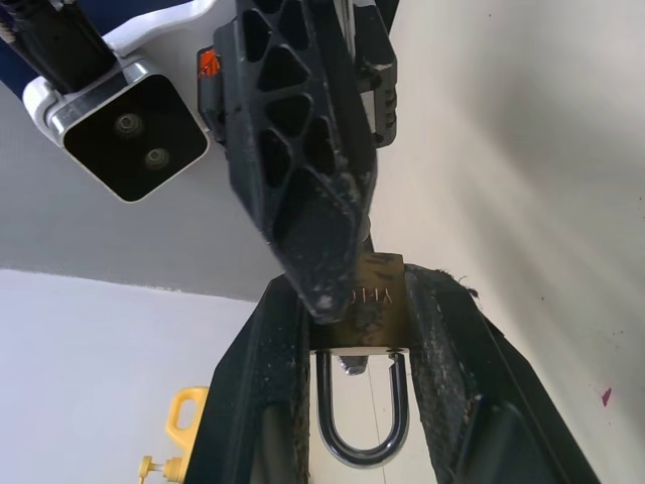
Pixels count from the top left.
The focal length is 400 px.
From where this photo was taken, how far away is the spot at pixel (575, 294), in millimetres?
162 mm
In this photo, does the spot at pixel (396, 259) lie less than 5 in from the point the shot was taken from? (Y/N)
Y
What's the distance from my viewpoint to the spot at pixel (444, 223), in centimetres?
30.5 cm
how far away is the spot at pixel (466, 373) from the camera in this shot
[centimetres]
6.2 cm
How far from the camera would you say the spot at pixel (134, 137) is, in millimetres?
131 mm
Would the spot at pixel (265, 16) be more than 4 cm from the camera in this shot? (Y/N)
Y
